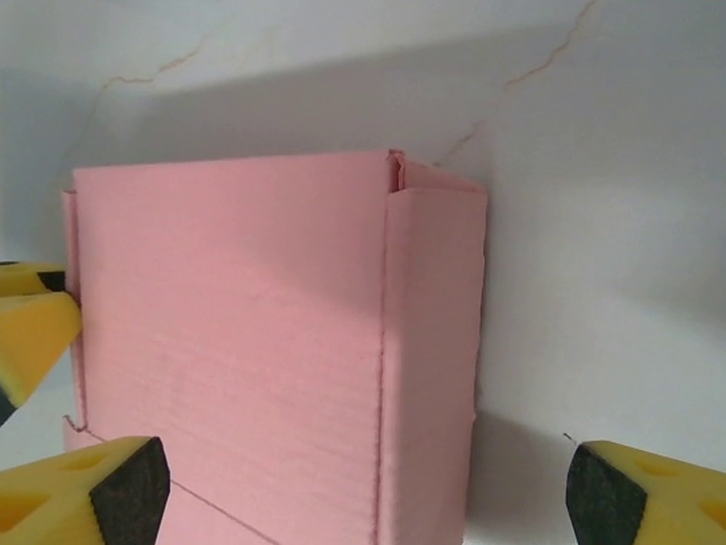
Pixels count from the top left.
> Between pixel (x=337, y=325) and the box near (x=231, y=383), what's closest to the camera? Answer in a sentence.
In this photo, of pixel (x=337, y=325) and the box near (x=231, y=383), the one closer to the camera is pixel (x=337, y=325).
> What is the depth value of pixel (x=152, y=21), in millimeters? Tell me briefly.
Measured from the camera, pixel (x=152, y=21) is 218 millimeters away.
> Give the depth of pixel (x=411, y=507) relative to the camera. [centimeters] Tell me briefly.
From the lens, pixel (x=411, y=507) is about 12.3 centimeters away.
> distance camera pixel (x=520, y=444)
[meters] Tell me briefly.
The camera sees pixel (x=520, y=444) at a depth of 0.143 meters.
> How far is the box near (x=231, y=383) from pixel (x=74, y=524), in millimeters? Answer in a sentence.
The direct distance between the box near (x=231, y=383) and pixel (x=74, y=524) works out to 79 millimeters.
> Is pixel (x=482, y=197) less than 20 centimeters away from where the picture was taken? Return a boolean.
true
